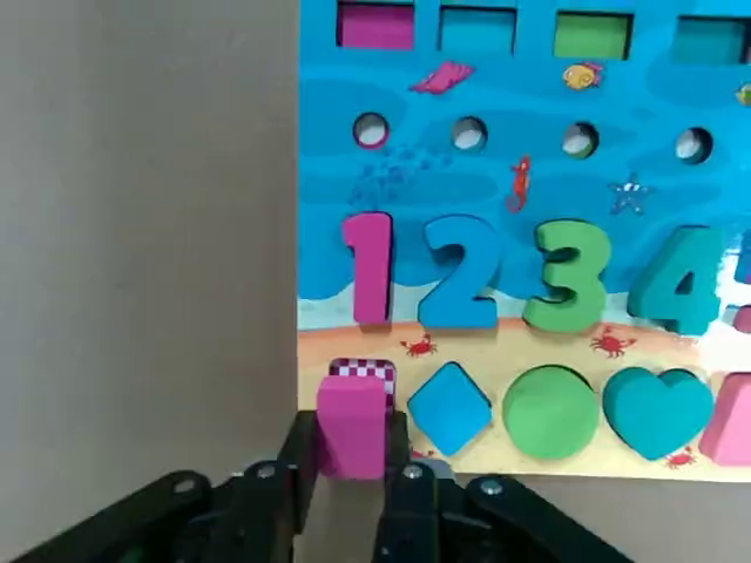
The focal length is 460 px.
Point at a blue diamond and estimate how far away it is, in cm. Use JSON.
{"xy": [447, 407], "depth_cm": 16.1}
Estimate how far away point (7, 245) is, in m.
0.164
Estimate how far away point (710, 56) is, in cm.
14.4
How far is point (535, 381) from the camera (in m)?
0.161
